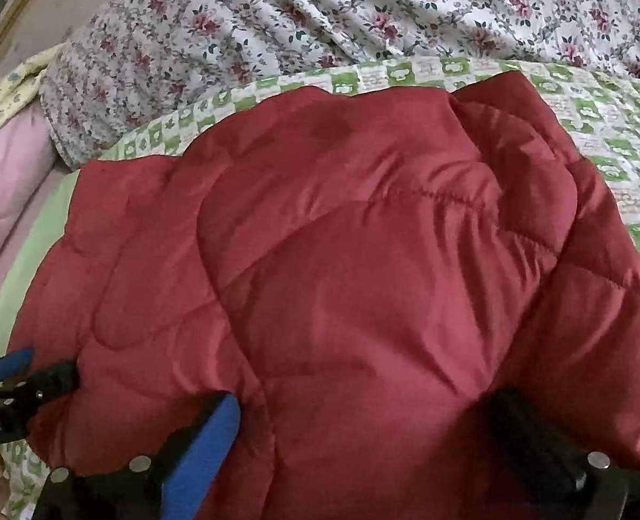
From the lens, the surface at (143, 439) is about 10.1 centimeters away.
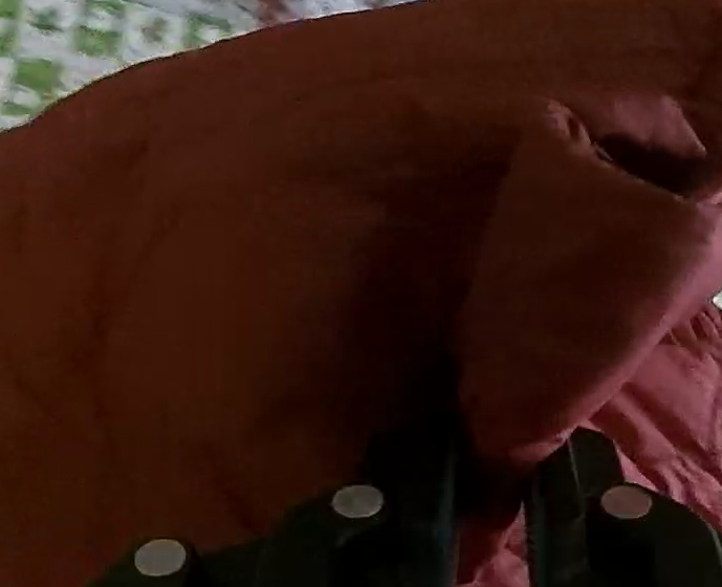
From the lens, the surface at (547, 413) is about 9.2 centimeters away.
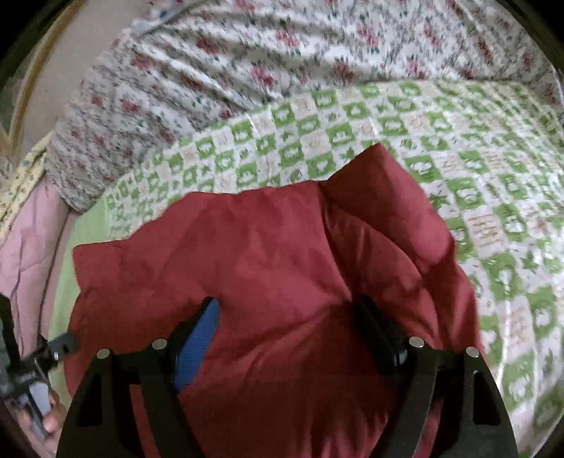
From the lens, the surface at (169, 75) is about 26.9 centimeters away.
